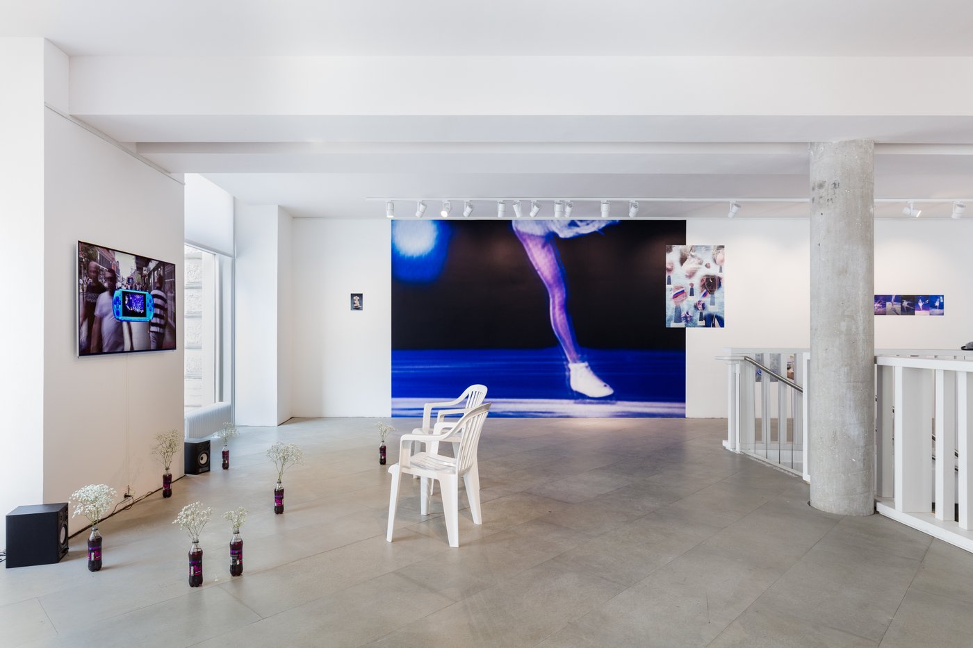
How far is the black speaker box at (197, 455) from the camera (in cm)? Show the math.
Edges: (197, 440), (197, 474)
Physical size ≈ 35.4 cm
Size in pixels = 474 - 440 = 34 px
Focal length ≈ 520 px
Depth = focal length · physical size / size in pixels = 520 · 35.4 / 34 = 541.4 cm
